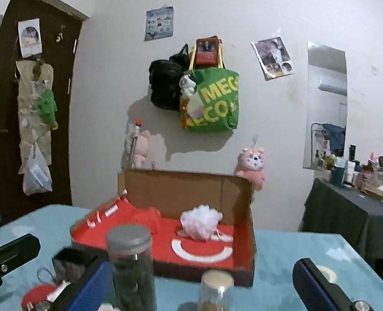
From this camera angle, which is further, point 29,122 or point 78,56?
point 78,56

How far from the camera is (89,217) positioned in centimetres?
43.4

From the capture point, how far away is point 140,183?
0.599 m

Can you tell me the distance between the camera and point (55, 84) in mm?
1359

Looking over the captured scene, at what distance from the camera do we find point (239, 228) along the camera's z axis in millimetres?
525

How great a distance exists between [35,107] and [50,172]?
1.657 ft

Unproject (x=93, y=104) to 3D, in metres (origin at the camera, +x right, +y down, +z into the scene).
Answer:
(-0.739, -0.410, 1.521)

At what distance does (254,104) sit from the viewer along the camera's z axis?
1296mm

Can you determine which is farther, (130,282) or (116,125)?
(116,125)

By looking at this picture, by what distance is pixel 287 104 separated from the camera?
1.253 metres

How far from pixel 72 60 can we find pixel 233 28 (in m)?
1.246

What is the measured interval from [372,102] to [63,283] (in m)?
1.785

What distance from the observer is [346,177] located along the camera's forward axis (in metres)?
1.070

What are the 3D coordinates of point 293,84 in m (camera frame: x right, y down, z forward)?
(0.627, -0.473, 1.234)

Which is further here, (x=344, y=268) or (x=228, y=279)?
(x=344, y=268)

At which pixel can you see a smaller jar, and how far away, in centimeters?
[216, 300], 21.0 centimeters

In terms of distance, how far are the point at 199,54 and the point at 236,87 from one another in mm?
304

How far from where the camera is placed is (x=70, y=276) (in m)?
0.256
